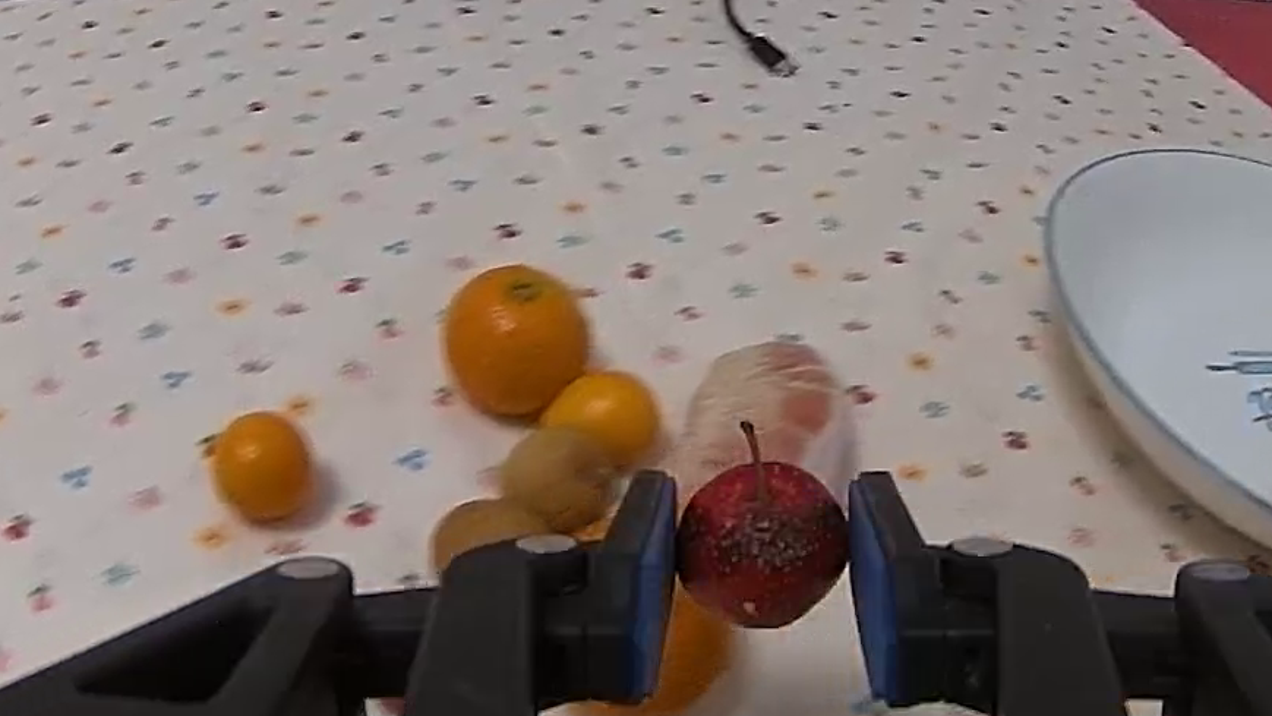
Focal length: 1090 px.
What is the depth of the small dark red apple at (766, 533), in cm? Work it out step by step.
Real span ≈ 2.3 cm
Edge pixels: (713, 611), (809, 473)
Span in pixels = √((809 − 713)² + (611 − 473)²) = 168 px
Depth = focal length × real span / span in pixels = 1090 × 2.3 / 168 = 14.9 cm
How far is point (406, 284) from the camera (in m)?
0.31
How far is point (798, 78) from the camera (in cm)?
47.0
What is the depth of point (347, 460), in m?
0.25
